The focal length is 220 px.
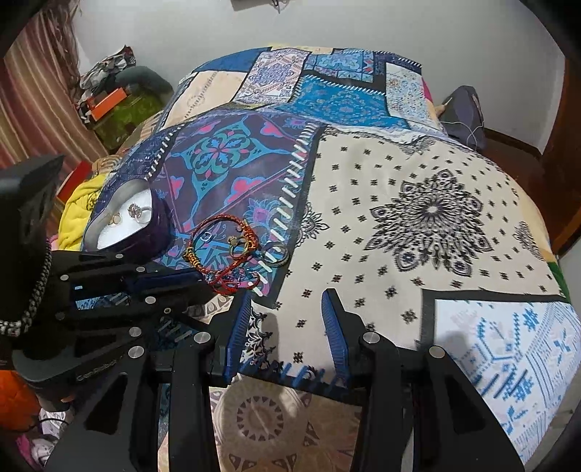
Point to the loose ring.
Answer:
(274, 254)

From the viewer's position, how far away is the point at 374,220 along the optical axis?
0.166 m

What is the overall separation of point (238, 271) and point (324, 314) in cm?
8.4

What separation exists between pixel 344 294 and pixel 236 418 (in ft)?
0.339

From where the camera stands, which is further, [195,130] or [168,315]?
[195,130]

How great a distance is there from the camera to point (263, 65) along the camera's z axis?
0.533 m

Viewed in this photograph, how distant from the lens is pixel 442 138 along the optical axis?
0.671 feet

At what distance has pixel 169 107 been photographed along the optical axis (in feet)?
1.654

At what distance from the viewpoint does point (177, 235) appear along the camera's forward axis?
0.662ft

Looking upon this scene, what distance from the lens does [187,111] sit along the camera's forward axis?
1.625ft

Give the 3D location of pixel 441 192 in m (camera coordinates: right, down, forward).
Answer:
(0.118, -0.035, 0.134)

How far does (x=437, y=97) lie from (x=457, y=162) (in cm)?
142.7

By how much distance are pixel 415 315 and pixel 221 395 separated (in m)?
0.122

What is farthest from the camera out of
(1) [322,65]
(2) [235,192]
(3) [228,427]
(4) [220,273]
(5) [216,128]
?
(1) [322,65]

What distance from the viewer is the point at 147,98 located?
122.8 cm

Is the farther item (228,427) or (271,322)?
(271,322)

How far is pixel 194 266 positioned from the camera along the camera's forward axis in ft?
0.580

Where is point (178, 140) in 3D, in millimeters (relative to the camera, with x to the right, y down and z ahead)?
(-147, -139, 267)
